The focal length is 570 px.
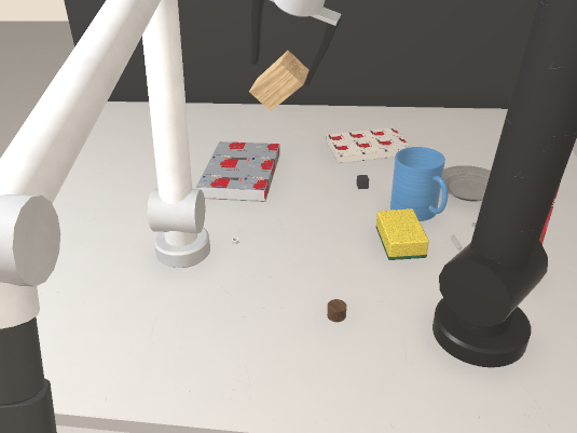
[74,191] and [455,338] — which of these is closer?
[455,338]

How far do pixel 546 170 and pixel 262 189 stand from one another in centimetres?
62.1

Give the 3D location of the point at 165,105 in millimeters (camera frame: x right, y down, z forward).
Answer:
(-193, -173, 888)

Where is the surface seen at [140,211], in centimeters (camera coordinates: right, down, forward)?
(-30.5, -1.1, 116.2)

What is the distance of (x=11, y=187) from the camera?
1.557 feet

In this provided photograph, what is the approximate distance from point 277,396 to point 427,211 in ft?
1.667

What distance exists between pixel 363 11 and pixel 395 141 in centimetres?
35.6

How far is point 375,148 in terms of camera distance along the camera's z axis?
133.7 cm

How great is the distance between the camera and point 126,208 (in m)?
1.170

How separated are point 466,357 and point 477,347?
0.080 feet

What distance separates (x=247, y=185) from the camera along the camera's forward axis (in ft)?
3.889

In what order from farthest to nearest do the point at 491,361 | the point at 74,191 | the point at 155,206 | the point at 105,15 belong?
the point at 74,191 → the point at 155,206 → the point at 491,361 → the point at 105,15

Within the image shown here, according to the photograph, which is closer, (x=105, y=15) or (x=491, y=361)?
(x=105, y=15)

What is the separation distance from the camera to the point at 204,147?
140.0 cm

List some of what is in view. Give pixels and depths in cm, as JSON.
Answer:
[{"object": "book", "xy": [366, 145], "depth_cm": 135.2}, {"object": "cylinder", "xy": [337, 310], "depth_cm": 87.6}, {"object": "mug", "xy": [418, 181], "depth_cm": 106.4}]

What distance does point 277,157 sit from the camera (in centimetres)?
132.3

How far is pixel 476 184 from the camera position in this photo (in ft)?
3.999

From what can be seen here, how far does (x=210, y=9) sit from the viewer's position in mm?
1490
